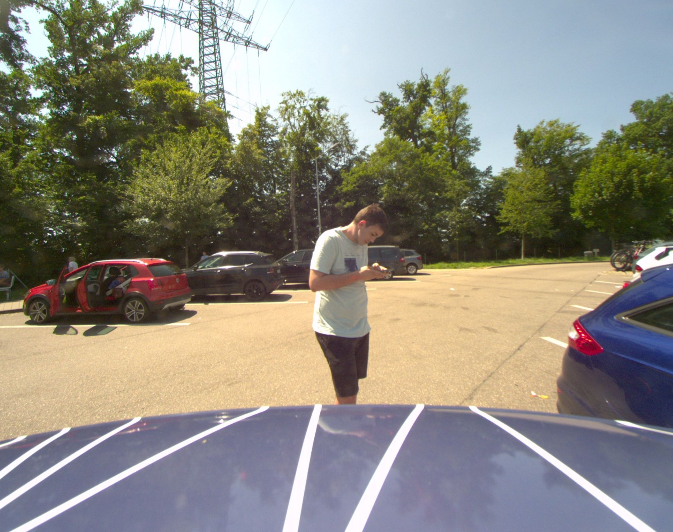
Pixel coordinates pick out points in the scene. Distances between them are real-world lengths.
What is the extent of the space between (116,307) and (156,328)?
103 centimetres

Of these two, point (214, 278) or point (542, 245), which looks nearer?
point (214, 278)

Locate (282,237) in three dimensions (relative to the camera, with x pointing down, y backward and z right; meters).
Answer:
(-2.38, -24.55, -4.57)

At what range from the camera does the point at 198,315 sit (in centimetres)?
820

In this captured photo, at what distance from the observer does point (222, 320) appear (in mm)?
7491

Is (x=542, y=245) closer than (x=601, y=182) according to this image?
No

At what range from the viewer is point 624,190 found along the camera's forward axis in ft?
81.5

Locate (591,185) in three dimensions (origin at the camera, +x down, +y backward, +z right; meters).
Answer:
(-6.79, -26.27, 21.18)

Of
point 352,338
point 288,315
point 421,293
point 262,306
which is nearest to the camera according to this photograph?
point 352,338

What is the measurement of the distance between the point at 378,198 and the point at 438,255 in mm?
8785

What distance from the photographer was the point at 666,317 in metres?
1.61

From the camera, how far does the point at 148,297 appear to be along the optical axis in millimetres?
6537

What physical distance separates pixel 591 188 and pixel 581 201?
127cm

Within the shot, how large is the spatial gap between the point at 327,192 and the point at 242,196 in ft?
30.2

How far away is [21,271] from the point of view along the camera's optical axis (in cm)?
1692

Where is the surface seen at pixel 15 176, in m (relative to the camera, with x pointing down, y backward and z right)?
(-3.62, -11.31, -13.06)

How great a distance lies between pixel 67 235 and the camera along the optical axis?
18286 millimetres

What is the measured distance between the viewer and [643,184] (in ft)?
83.2

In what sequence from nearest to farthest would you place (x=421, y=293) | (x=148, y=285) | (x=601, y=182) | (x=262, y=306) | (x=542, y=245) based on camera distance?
(x=148, y=285)
(x=262, y=306)
(x=421, y=293)
(x=601, y=182)
(x=542, y=245)

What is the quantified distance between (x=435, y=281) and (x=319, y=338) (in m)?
14.1

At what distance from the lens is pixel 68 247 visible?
1805cm

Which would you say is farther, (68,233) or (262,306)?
(68,233)

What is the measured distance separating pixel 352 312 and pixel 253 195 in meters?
24.8
